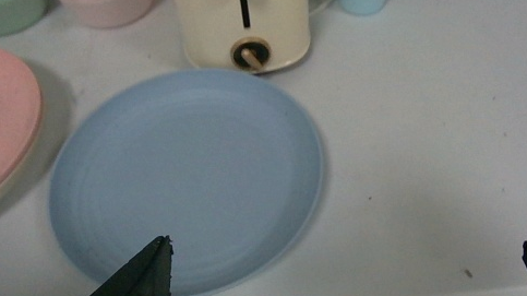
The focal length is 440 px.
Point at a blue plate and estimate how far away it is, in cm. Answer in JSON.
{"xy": [201, 157], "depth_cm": 39.5}
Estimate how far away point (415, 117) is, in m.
0.43
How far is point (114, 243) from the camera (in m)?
0.34
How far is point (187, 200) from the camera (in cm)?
36.8
